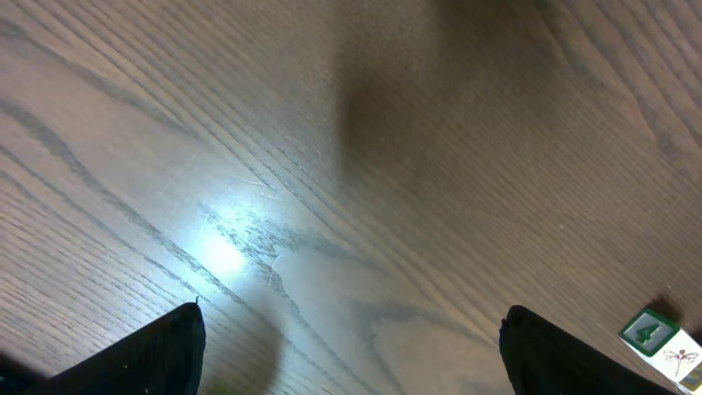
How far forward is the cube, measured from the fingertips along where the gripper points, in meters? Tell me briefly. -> Approx. 0.11 metres.
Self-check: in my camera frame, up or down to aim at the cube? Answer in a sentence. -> That's a move down.
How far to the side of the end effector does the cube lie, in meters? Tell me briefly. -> Roughly 0.21 metres right for the cube.
